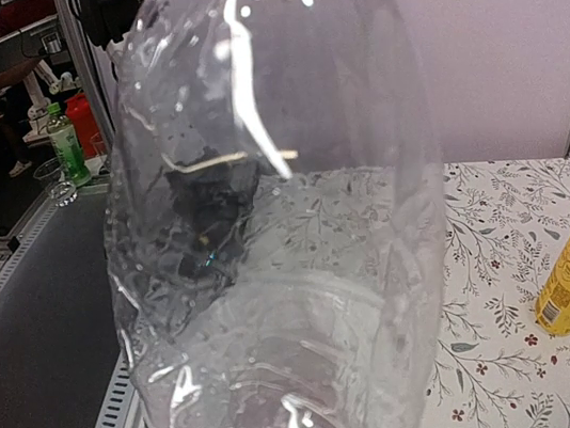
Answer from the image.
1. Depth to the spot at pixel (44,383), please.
Maybe 38.6 centimetres.
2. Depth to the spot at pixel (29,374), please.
Maybe 39.8 centimetres.
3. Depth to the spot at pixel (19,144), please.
Maybe 285.6 centimetres.
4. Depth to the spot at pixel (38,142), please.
Maybe 107.5 centimetres.
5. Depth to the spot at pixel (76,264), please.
Maybe 57.0 centimetres.
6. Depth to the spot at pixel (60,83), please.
Maybe 100.2 centimetres.
